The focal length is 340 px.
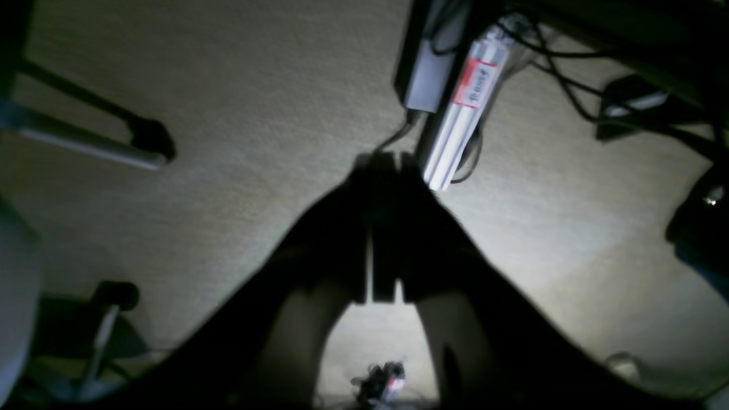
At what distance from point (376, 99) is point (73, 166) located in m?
0.659

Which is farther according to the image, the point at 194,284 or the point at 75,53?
the point at 194,284

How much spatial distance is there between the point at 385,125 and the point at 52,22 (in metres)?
0.598

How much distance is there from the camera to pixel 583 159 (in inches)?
29.88

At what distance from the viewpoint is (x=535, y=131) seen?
2.354 feet

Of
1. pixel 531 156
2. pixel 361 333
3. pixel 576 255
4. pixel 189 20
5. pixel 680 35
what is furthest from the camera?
pixel 361 333

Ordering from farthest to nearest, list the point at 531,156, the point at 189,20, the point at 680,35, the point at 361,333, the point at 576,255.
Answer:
the point at 361,333 → the point at 576,255 → the point at 531,156 → the point at 189,20 → the point at 680,35

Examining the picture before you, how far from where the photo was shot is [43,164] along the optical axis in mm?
758

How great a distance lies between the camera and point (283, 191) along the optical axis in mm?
817

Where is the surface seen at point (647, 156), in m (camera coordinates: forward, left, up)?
(0.757, -0.661, 0.114)

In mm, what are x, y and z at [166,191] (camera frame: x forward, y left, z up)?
(807, 447, 30)

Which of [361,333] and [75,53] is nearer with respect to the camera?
[75,53]

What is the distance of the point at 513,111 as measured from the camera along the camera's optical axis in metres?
0.690

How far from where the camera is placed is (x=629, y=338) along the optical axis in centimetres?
120.2

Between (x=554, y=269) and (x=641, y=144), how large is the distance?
40.2cm

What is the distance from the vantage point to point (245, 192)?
81.3 cm

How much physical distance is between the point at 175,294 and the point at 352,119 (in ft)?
2.429

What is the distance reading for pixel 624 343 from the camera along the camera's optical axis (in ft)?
3.997

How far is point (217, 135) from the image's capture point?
731 millimetres

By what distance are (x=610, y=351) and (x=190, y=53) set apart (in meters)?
1.641

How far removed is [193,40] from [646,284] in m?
1.370

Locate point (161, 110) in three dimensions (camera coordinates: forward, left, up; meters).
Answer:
(0.697, 0.394, 0.183)

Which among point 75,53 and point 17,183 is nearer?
point 75,53
